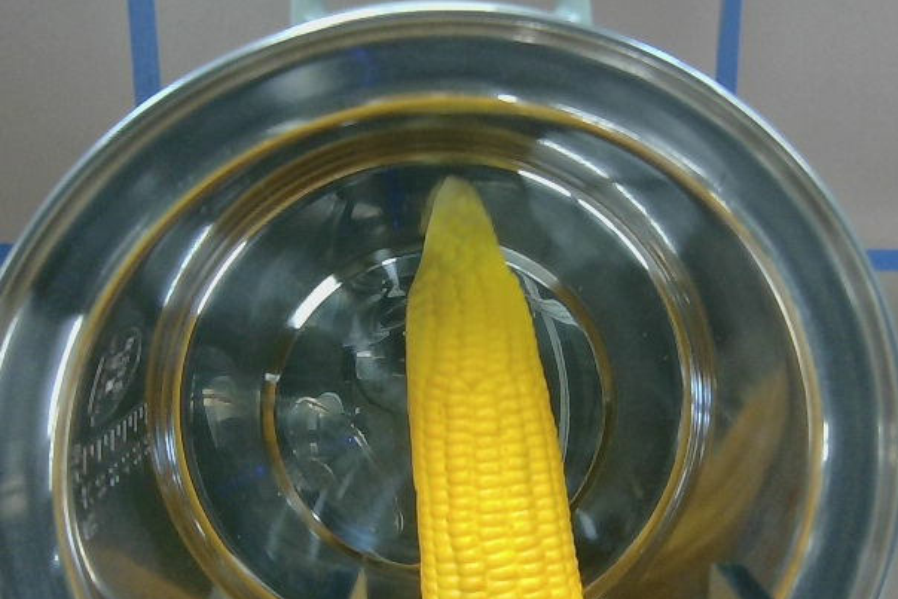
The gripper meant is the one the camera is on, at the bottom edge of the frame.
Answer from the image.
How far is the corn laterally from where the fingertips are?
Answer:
11 millimetres left
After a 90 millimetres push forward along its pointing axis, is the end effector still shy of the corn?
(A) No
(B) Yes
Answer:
A
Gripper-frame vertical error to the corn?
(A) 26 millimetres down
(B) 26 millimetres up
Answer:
B
